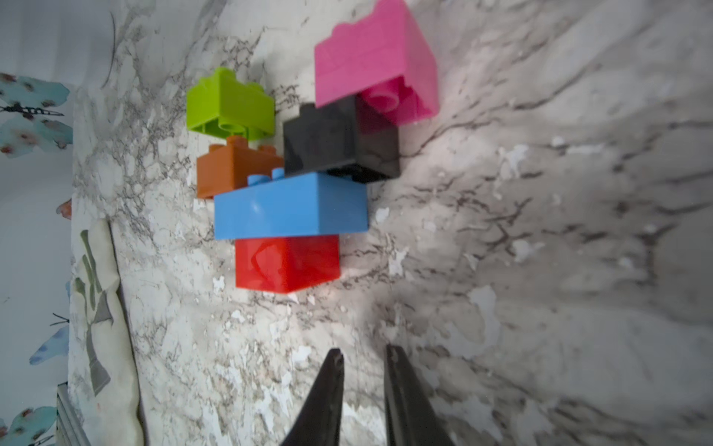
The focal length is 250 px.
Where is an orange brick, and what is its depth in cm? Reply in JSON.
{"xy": [231, 161], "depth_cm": 10.7}
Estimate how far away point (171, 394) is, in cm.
20.8
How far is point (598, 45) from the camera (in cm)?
6.7
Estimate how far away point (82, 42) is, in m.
0.278
